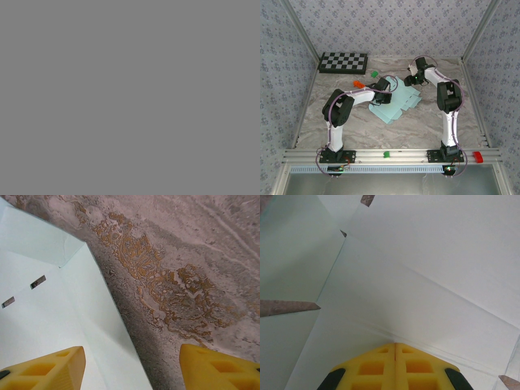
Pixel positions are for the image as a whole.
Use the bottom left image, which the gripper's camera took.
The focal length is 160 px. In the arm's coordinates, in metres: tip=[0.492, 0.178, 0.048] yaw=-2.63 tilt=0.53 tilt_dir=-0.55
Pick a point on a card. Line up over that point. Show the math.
Card: pixel (49, 316)
Spot straight below the gripper: (142, 339)
Offset right in the image ≈ -0.087 m
Offset up in the image ≈ 0.015 m
Image right, in the arm's axes = (cos(yaw), sin(yaw)) = (cos(-2.63), sin(-2.63)) = (-0.872, -0.490)
Image up, in the arm's axes = (-sin(yaw), cos(yaw)) = (0.490, -0.872)
Move = offset right × image right + offset up × image up = -0.087 × (-0.872, -0.490) + 0.015 × (0.490, -0.872) = (0.083, 0.030) m
Target = tip + move = (0.492, 0.178) + (0.083, 0.030) = (0.575, 0.208) m
Distance to move = √(0.083² + 0.030²) = 0.088 m
Lined up to begin with (within 0.02 m)? 0.088 ≥ 0.02, so no
